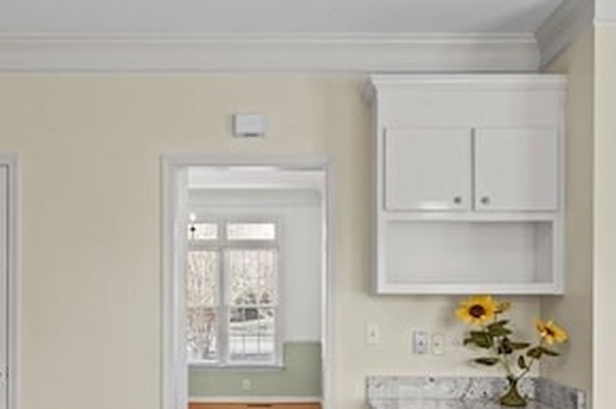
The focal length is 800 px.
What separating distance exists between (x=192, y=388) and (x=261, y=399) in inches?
33.5

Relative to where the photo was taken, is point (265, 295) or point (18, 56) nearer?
point (18, 56)

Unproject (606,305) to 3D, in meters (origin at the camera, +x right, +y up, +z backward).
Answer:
(1.30, -0.45, -3.53)

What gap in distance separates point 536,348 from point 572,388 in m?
0.32

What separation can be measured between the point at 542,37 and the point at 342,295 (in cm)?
166

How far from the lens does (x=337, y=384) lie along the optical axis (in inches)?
165

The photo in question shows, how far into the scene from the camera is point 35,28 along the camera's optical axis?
4.11 m

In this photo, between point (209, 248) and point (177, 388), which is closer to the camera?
point (177, 388)

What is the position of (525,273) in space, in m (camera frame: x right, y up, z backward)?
(1.13, -0.37, -4.23)

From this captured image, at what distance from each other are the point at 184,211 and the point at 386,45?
1.38 metres

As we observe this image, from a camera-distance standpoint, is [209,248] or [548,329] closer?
[548,329]

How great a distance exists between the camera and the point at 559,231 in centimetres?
395

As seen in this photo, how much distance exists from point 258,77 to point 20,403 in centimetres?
213

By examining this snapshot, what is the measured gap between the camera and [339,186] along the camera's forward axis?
4.29 m

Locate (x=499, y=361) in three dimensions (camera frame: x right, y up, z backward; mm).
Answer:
(1002, -823, -4176)

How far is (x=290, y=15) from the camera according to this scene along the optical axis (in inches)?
157

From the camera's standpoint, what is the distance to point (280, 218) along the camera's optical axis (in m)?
9.93

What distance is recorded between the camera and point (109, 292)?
13.7 feet

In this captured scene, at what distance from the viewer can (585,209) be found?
368 cm

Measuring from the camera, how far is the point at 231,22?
4.08 meters

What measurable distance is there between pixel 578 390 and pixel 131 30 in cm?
279
